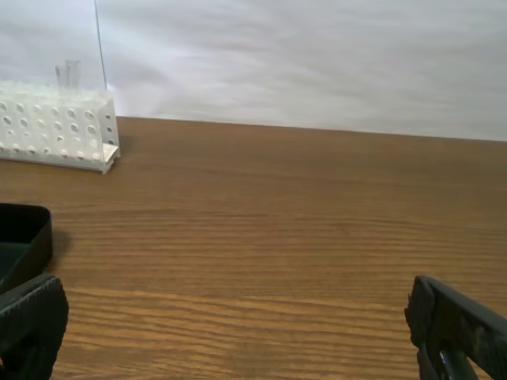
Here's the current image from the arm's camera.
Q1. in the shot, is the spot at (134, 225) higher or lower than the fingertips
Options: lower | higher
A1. higher

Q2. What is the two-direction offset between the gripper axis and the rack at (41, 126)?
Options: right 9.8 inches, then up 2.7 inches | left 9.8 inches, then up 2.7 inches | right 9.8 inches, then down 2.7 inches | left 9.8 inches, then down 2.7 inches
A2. left 9.8 inches, then down 2.7 inches

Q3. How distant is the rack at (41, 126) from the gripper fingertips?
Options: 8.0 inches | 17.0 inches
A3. 17.0 inches

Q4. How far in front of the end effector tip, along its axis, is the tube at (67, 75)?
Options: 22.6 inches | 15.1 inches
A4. 15.1 inches

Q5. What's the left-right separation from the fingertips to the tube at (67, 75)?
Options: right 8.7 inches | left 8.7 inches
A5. left 8.7 inches

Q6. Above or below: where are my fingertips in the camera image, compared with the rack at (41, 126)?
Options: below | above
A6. below

